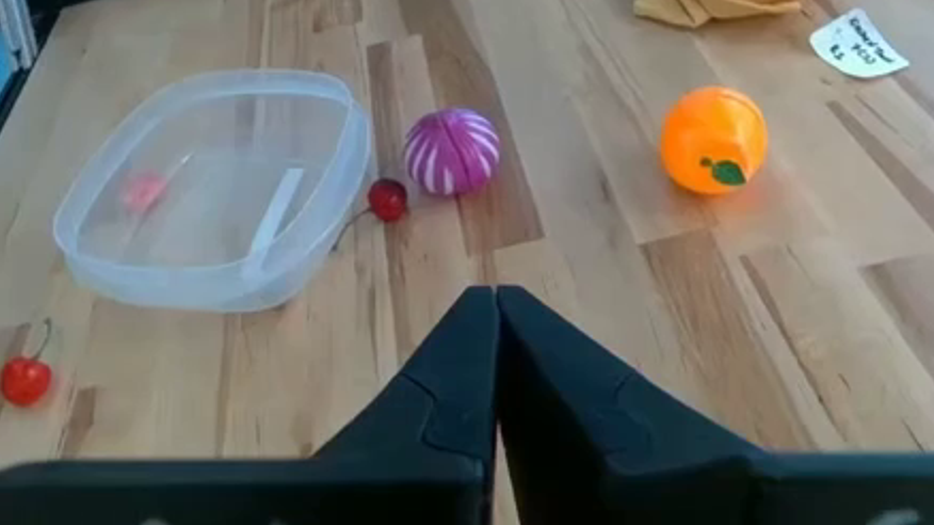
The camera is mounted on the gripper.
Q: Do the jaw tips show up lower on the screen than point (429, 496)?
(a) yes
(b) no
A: b
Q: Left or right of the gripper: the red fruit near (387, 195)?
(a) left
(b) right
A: a
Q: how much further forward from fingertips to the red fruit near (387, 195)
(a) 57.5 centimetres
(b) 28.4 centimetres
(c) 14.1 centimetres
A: b
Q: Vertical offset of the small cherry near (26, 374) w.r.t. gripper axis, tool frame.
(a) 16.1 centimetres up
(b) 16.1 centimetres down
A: b
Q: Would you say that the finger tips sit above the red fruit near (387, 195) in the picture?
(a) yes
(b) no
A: b
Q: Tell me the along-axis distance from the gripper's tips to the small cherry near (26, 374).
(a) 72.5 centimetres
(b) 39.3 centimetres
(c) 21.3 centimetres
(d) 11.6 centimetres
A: c
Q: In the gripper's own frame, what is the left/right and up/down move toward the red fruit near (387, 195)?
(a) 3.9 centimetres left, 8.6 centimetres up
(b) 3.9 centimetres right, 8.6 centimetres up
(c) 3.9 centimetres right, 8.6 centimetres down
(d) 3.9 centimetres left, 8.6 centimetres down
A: d
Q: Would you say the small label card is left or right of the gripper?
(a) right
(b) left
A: a
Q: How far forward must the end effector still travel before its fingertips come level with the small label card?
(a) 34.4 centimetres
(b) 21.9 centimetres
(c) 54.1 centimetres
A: a
